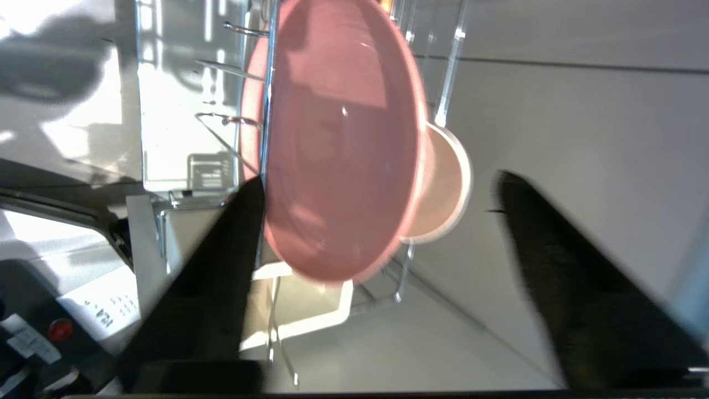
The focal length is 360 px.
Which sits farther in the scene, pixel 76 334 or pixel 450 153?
pixel 76 334

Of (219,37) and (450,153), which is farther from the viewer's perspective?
(219,37)

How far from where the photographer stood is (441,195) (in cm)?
32.8

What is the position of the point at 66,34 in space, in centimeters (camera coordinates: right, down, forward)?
(-47.4, -27.7, 59.3)

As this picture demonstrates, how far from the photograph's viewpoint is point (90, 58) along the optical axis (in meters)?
0.617

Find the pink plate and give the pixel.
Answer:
(343, 144)

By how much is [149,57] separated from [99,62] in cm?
18.0

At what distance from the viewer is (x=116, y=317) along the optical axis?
55.8 cm

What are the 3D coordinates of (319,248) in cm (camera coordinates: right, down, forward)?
(-2.5, 3.2, 25.5)

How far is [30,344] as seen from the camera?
1.713ft

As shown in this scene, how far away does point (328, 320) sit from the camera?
36.1 centimetres

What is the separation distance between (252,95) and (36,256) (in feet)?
1.437

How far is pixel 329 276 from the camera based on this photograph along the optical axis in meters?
0.237

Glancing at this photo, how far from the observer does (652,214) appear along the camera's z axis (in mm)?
278

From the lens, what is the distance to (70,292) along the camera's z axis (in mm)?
520

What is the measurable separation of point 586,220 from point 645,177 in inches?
2.24

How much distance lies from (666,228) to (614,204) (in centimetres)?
3.8
